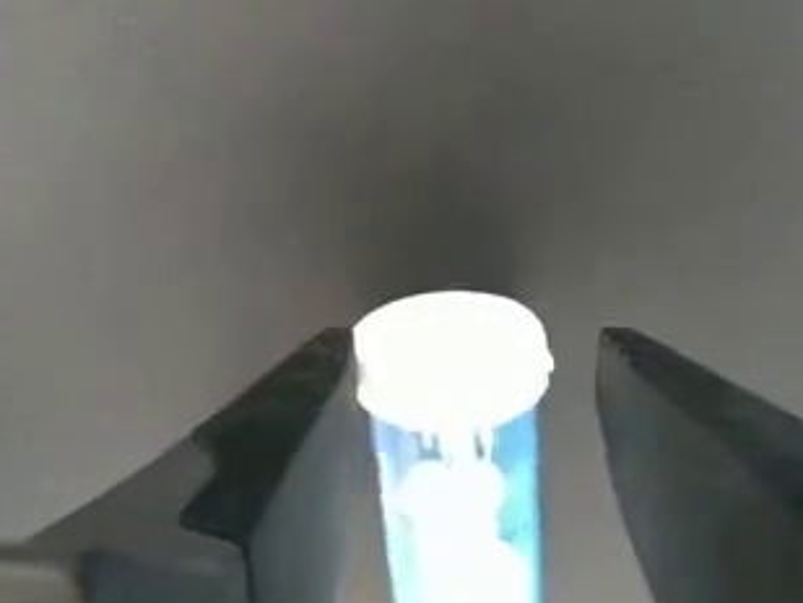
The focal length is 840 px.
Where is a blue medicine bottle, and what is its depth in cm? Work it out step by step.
Location: (458, 523)
Endpoints: (380, 486), (536, 486)
Size in pixels = 536 - 380 = 156 px
True size ~ 1.9 cm
Distance = focal length * true size / size in pixels = 840 * 1.9 / 156 = 10.2 cm
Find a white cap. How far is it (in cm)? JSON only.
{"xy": [456, 349], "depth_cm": 10.0}
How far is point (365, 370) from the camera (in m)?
0.100
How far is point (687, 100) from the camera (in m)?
0.122
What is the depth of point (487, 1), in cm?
11.8
